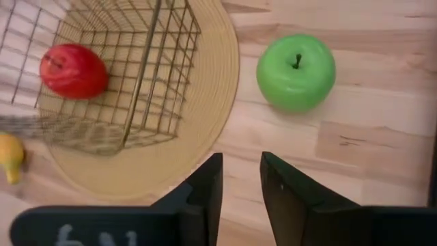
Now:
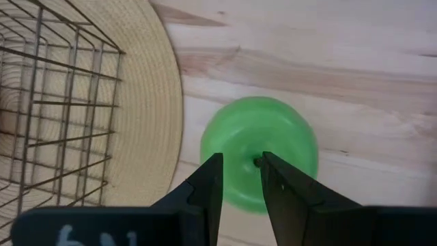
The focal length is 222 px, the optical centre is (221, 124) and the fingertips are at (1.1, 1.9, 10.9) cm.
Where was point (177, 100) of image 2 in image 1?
[236, 58]
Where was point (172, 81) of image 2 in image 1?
[232, 46]
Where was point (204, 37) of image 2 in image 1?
[255, 19]
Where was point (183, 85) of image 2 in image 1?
[239, 49]
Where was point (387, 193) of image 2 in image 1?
[392, 112]
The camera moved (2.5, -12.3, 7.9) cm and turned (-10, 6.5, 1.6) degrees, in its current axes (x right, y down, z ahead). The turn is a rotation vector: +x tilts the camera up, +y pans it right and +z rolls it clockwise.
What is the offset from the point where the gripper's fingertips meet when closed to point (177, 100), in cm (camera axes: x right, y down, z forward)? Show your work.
In image 1: (236, 58)
Lens distortion: small
Without the rotation = (236, 58) rotated by (10, -6.5, -1.6) degrees = (208, 13)
Shift in y = 13 − 100 = -87 px
Pixels from centre = 13 − 124 = -111 px
Depth = (focal length × move down − pixels from centre × move ahead) ÷ shift = (222 × (-12.3) − (-111) × 7.9) ÷ (-87) = (-2730.6 − (-876.9)) ÷ (-87) = -1853.7 ÷ (-87) = 21.3 cm
Right of the camera = (x − centre x) × depth ÷ focal length = (177 − 221) × 21.3 ÷ 222 = -4.2 cm
Down from the camera = (y − centre y) × depth ÷ focal length = (100 − 124) × 21.3 ÷ 222 = -2.3 cm
From the fingertips = (right, down, depth) − fingertips = (-4.2, -2.3, 21.3) − (1.1, 1.9, 10.9) = (-5.3, -4.2, 10.4) cm
Between the fingers? no
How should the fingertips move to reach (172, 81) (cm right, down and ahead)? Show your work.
In image 1: (232, 46)
Lens distortion: small
Without the rotation = (232, 46) rotated by (10, -6.5, -1.6) degrees = (204, -1)
Shift in y = -1 − 81 = -82 px
Pixels from centre = -1 − 124 = -125 px
Depth = (focal length × move down − pixels from centre × move ahead) ÷ shift = (222 × (-12.3) − (-125) × 7.9) ÷ (-82) = (-2730.6 − (-987.5)) ÷ (-82) = -1743.1 ÷ (-82) = 21.3 cm
Right of the camera = (x − centre x) × depth ÷ focal length = (172 − 221) × 21.3 ÷ 222 = -4.7 cm
Down from the camera = (y − centre y) × depth ÷ focal length = (81 − 124) × 21.3 ÷ 222 = -4.1 cm
From the fingertips = (right, down, depth) − fingertips = (-4.7, -4.1, 21.3) − (1.1, 1.9, 10.9) = (-5.8, -6.0, 10.4) cm
Between the fingers? no
